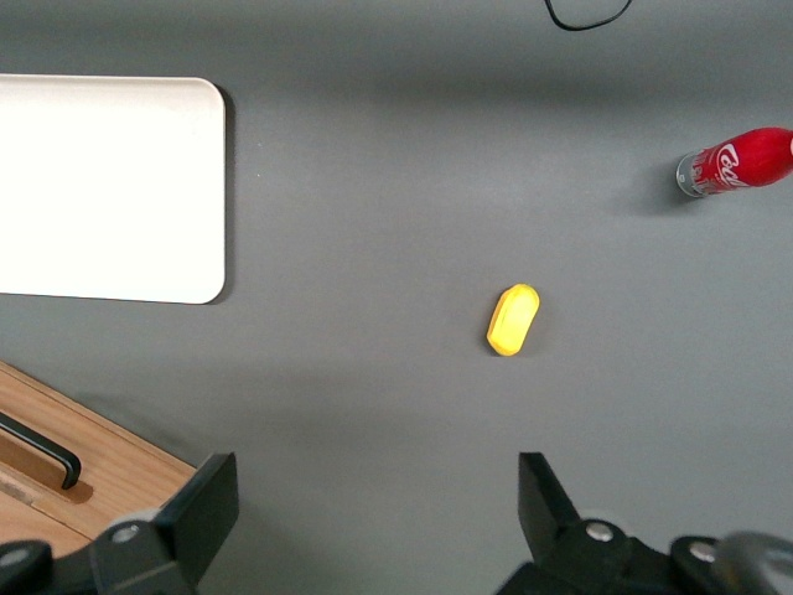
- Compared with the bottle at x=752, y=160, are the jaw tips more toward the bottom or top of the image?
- Bottom.
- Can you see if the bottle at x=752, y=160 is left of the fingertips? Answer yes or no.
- No.
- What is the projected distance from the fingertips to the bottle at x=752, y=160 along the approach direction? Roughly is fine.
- 28 cm.
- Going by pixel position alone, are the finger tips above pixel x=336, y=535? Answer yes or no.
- Yes.
